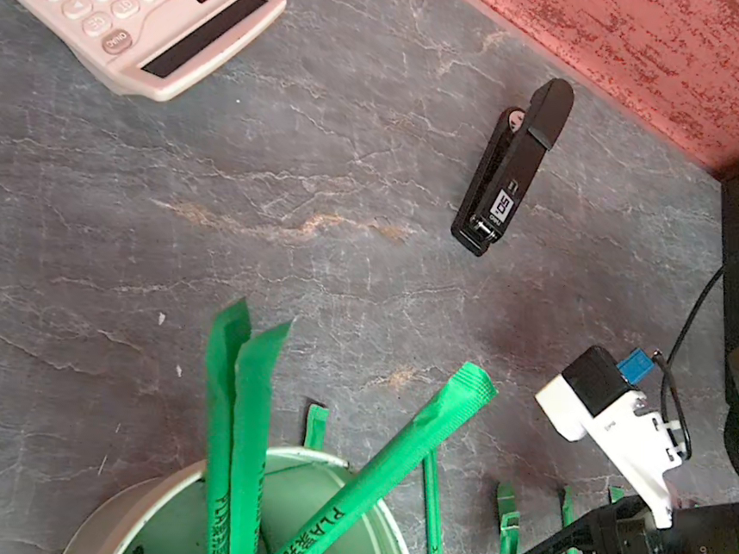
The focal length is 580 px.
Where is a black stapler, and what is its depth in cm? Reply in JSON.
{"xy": [529, 131], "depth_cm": 45.1}
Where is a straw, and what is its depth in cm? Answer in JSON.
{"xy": [465, 393], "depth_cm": 15.7}
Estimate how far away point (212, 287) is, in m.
0.344
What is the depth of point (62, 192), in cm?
31.8
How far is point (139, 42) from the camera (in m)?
0.334
